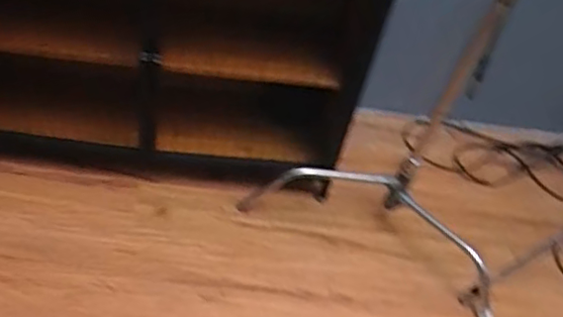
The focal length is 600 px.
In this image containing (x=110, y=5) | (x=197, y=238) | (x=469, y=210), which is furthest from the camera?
(x=469, y=210)

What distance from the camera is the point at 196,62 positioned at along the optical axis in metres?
1.679

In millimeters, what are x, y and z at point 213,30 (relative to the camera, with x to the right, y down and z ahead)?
(-188, -343, 1625)

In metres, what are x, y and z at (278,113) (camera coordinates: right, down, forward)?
(-0.015, -0.129, 1.770)

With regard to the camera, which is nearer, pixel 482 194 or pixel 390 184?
pixel 390 184

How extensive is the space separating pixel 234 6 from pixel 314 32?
0.710ft

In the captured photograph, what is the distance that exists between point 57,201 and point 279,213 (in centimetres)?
69.6

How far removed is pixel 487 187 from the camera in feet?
7.108

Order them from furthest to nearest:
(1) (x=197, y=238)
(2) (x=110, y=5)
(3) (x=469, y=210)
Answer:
(3) (x=469, y=210)
(1) (x=197, y=238)
(2) (x=110, y=5)

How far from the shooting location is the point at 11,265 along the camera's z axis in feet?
5.280

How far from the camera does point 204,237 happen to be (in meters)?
1.824

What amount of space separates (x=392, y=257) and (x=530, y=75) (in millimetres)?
1017

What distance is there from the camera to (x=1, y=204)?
5.832 feet

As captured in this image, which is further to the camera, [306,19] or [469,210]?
[469,210]

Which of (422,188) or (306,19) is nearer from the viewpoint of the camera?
(306,19)

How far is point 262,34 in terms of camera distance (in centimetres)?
163.1

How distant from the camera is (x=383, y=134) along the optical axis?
2186 mm

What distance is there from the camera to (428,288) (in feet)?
5.999

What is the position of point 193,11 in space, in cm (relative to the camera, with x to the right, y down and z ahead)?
(-23.8, -38.8, 159.6)

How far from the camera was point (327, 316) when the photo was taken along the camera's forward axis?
1695mm

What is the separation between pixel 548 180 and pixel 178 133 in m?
1.289

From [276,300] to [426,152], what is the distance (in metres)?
0.836

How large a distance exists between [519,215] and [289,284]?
2.753 feet
